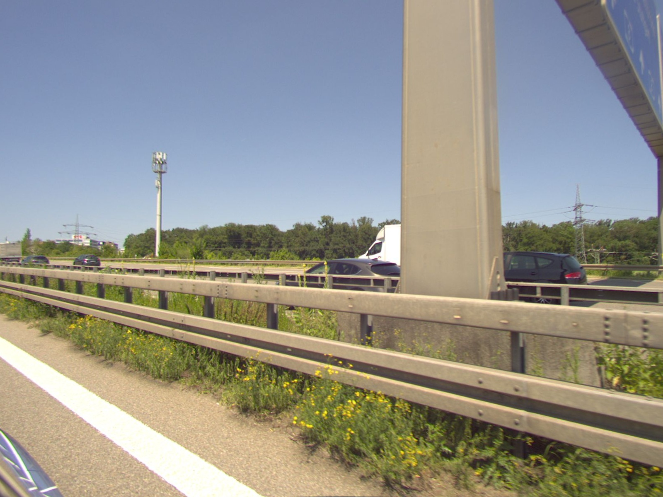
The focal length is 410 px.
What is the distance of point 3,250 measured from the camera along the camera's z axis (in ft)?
219

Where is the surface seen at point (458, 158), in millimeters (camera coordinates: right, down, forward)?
(1347, -930, 4322)

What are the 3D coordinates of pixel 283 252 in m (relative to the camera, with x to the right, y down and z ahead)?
(-5.83, 0.44, 50.68)

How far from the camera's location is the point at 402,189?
4868 millimetres

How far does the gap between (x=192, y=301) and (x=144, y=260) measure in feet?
184

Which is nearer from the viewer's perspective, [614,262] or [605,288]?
[605,288]

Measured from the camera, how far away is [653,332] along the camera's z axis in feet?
6.98

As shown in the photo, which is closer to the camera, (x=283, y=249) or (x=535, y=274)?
(x=535, y=274)

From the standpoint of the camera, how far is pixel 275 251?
2001 inches

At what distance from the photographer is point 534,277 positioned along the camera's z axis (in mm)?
11295

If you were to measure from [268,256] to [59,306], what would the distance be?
134 ft

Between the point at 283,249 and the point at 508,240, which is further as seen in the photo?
the point at 283,249

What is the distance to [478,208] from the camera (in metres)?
4.18

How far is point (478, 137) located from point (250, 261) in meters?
41.0

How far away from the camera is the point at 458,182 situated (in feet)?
14.2

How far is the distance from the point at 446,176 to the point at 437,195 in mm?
221

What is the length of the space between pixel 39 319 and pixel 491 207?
984 cm

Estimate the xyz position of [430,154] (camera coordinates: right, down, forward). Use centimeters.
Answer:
(110, -101, 454)

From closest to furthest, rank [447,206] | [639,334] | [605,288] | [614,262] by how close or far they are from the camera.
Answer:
[639,334], [447,206], [605,288], [614,262]

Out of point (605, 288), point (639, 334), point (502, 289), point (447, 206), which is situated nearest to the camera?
point (639, 334)

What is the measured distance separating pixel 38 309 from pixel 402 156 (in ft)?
33.1

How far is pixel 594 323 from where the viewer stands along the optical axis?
2.32 meters

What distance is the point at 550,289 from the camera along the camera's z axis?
36.2 ft
